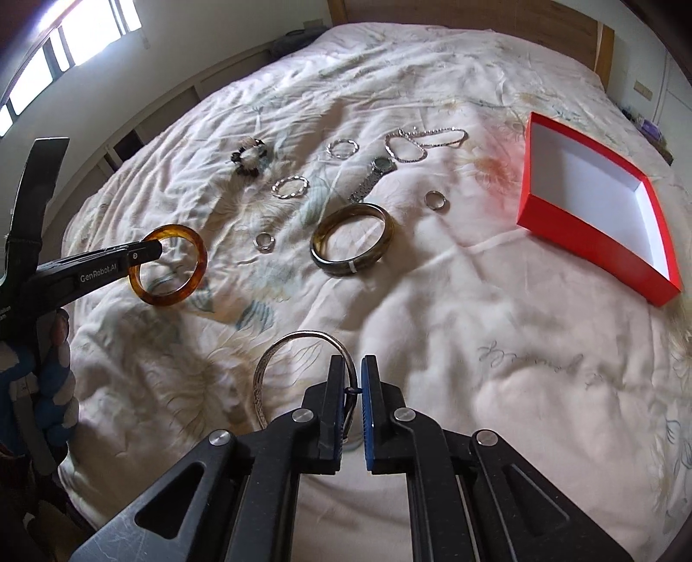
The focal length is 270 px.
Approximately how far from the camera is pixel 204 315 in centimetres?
19.7

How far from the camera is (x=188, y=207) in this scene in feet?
0.838

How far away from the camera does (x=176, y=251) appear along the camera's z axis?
0.728ft

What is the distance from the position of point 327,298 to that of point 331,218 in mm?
87

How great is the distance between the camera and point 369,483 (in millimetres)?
124

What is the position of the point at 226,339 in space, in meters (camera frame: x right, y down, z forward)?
(-0.087, 0.031, 0.167)

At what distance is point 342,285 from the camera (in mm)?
199

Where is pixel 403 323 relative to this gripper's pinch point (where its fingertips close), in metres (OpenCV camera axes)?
(0.034, -0.017, 0.049)

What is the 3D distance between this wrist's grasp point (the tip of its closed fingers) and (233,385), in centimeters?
8.0

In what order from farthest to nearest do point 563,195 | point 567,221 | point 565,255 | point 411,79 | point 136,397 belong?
point 411,79 > point 563,195 > point 565,255 > point 567,221 > point 136,397

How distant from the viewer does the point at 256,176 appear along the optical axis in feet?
0.945

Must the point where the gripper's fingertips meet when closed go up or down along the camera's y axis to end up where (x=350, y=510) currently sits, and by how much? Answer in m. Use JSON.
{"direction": "down", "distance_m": 0.090}

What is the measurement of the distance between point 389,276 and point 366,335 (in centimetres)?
5.2

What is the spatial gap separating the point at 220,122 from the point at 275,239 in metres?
0.440

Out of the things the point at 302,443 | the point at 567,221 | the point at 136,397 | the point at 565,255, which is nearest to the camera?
the point at 302,443

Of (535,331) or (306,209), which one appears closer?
(535,331)

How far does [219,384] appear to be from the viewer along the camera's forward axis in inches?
5.90

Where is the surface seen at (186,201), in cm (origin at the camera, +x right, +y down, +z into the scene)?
(-20.8, -11.6, 27.1)

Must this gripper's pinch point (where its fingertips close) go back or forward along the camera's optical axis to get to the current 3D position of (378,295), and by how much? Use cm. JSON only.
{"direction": "forward", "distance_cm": 6.3}

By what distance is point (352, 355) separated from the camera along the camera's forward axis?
16.8cm

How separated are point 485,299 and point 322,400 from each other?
0.146 m

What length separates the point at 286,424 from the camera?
70mm

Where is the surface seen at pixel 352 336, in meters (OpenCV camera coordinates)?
(0.000, 0.027, 0.176)

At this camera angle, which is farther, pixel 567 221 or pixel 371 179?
pixel 371 179

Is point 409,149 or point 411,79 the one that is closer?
point 409,149

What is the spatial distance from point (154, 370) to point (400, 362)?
0.172 m

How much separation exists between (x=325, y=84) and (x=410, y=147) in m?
0.340
